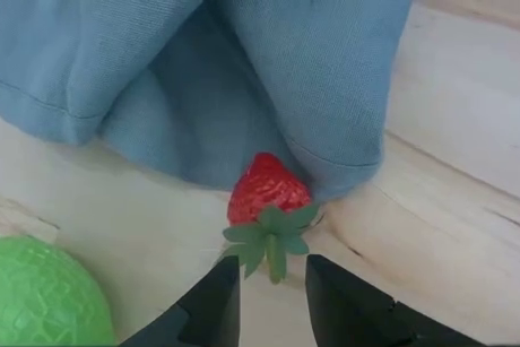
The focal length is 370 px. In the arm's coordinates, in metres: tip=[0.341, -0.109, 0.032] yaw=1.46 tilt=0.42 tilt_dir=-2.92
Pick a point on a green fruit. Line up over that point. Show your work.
Green fruit: pixel (28, 300)
Where the gripper would land: (278, 257)
Error right in the image ≈ -0.083 m
Error up in the image ≈ -0.013 m
Image right, in the arm's axes = (cos(yaw), sin(yaw)) = (cos(1.46), sin(1.46)) = (0.111, 0.994)
Image up, in the arm's axes = (-sin(yaw), cos(yaw)) = (-0.994, 0.111)
Move = error right · image right + error up · image up = -0.083 · (0.111, 0.994) + (-0.013) · (-0.994, 0.111) = (0.004, -0.084) m
Goal = tip + move = (0.341, -0.109) + (0.004, -0.084) = (0.345, -0.193) m
Length of the move = √(0.004² + (-0.084)²) = 0.084 m
Lined up to begin with (within 0.02 m)? 0.084 ≥ 0.02, so no
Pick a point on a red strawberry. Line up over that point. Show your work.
Red strawberry: pixel (265, 194)
Where the gripper would land: (278, 257)
Error right in the image ≈ -0.005 m
Error up in the image ≈ 0.023 m
Image right, in the arm's axes = (cos(yaw), sin(yaw)) = (cos(1.46), sin(1.46)) = (0.111, 0.994)
Image up, in the arm's axes = (-sin(yaw), cos(yaw)) = (-0.994, 0.111)
Move = error right · image right + error up · image up = -0.005 · (0.111, 0.994) + 0.023 · (-0.994, 0.111) = (-0.023, -0.002) m
Goal = tip + move = (0.341, -0.109) + (-0.023, -0.002) = (0.318, -0.111) m
Length of the move = √((-0.023)² + (-0.002)²) = 0.023 m
Lined up to begin with (within 0.02 m)? 0.023 ≥ 0.02, so no
